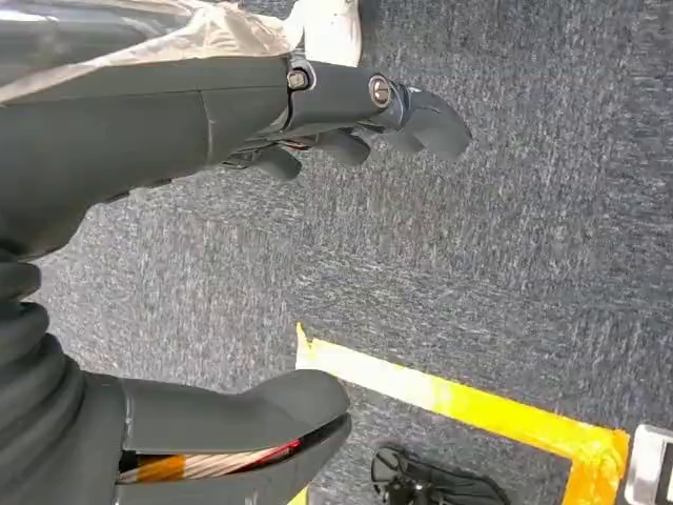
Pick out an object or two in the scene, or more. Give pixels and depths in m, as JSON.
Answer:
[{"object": "carpet", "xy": [574, 190], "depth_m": 0.630}]

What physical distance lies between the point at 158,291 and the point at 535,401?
0.889m

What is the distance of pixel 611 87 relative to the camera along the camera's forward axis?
59.8 centimetres

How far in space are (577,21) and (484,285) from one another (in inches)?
15.80

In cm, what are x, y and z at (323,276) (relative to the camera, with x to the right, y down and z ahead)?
(-2.5, 4.6, 87.1)

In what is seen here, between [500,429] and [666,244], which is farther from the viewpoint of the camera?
[500,429]

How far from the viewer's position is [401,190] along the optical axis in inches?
30.43

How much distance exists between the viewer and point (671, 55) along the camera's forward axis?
1.842 feet

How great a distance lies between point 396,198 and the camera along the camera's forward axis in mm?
777

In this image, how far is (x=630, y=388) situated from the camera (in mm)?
609

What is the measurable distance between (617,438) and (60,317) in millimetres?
1452

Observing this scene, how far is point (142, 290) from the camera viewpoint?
117.1 centimetres

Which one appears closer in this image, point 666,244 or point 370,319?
point 666,244

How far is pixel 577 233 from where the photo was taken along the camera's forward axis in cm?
63.2

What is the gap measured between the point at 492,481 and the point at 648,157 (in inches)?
21.36

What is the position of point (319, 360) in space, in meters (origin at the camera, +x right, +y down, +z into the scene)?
(-0.034, 0.213, 0.890)

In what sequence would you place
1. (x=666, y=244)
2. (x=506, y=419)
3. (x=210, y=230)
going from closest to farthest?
1. (x=666, y=244)
2. (x=506, y=419)
3. (x=210, y=230)

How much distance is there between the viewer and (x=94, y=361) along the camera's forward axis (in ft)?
4.287
